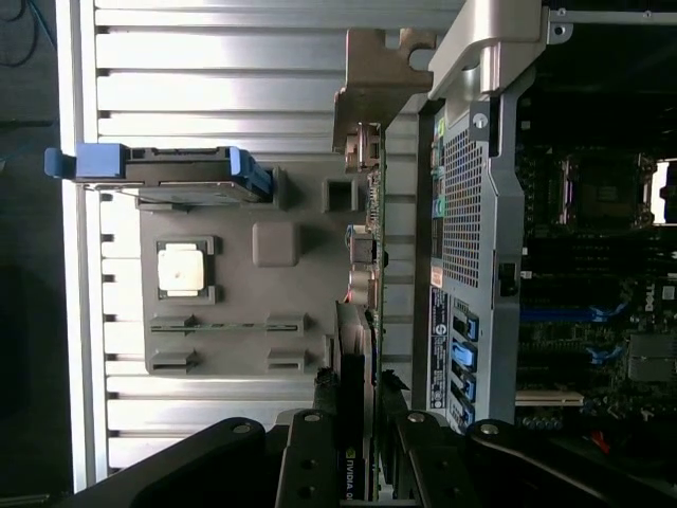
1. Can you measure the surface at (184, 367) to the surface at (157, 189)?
around 7.3 inches
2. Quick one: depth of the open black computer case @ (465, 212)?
around 11.8 inches
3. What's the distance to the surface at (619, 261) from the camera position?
around 15.5 inches
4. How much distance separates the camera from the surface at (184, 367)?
around 15.3 inches
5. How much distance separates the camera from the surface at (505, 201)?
around 9.5 inches
